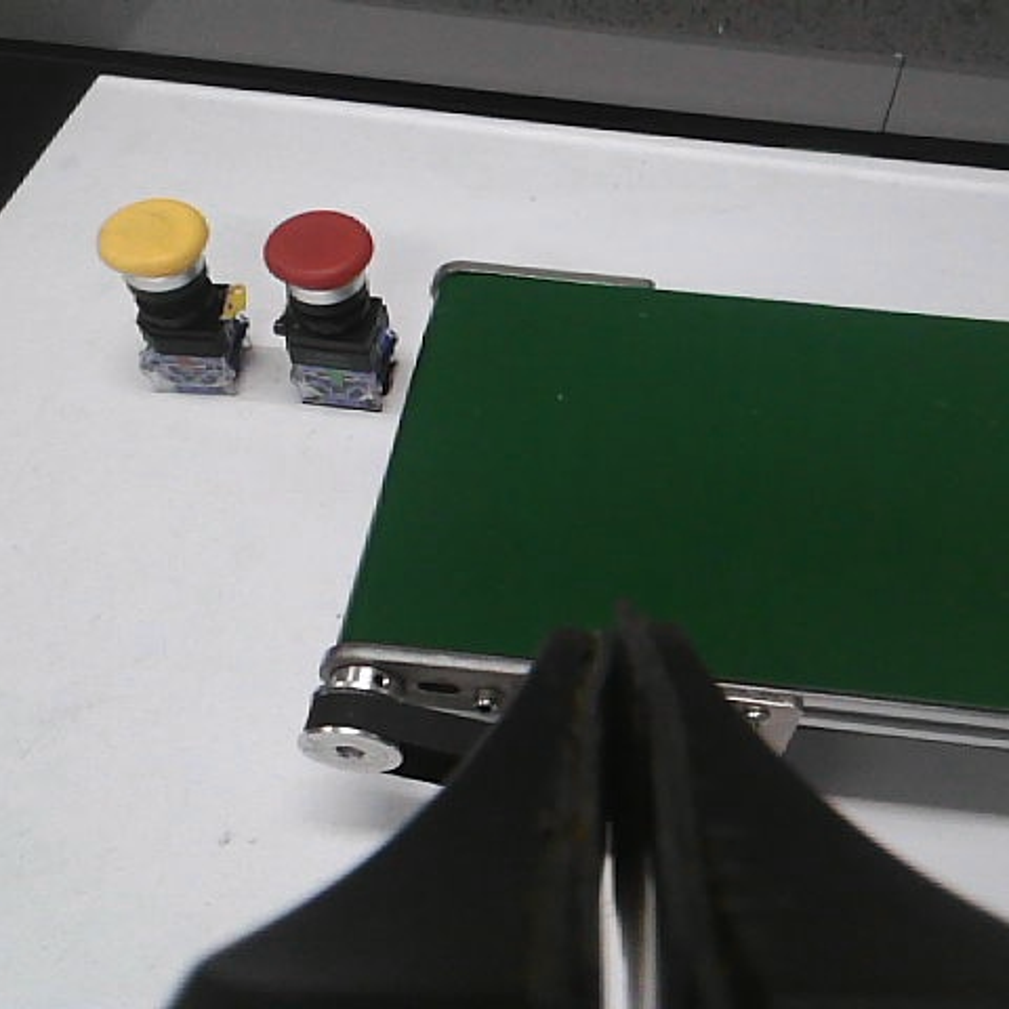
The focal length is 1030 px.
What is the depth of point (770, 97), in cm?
52.3
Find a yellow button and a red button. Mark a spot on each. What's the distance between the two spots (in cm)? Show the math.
Yellow button: pixel (154, 236), depth ≈ 37.0 cm
Red button: pixel (318, 251), depth ≈ 36.8 cm
Offset in the image plane ≈ 5.9 cm
Depth offset = 37.0 - 36.8 = 0.2 cm
Straight-line distance = √(offset in the image plane² + depth offset²) = √(5.9² + 0.2²) = 5.9 cm
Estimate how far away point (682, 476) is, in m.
0.323
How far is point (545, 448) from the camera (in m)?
0.328
